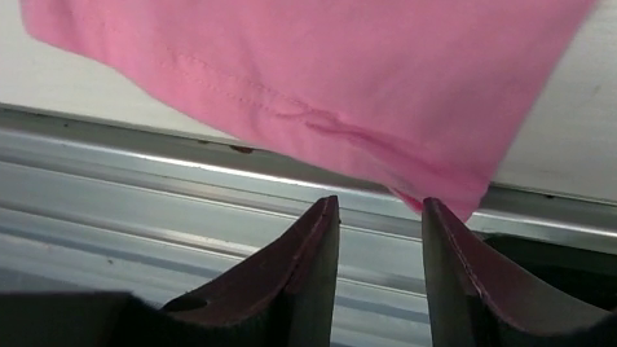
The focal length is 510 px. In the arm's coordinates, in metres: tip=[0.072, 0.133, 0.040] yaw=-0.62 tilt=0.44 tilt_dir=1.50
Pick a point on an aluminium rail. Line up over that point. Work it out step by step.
Aluminium rail: pixel (115, 179)
Where the gripper would land: (398, 165)
Offset right in the picture: about -0.124 m
Offset up in the picture: about -0.027 m
Picture right, in the arm's axes = (cos(yaw), sin(yaw)) = (cos(-0.62), sin(-0.62)) = (0.814, -0.581)
Picture up, in the arm's axes = (-sin(yaw), cos(yaw)) = (0.581, 0.814)
Move = offset right * picture right + offset up * picture up = -0.124 * (0.814, -0.581) + (-0.027) * (0.581, 0.814) = (-0.117, 0.050) m
New position = tip + move = (0.072, 0.133) + (-0.117, 0.050) = (-0.045, 0.183) m
Length of the move = sqrt((-0.117)^2 + 0.050^2) = 0.127 m
Lined up before the move (within 0.02 m)? 0.127 >= 0.02, so no
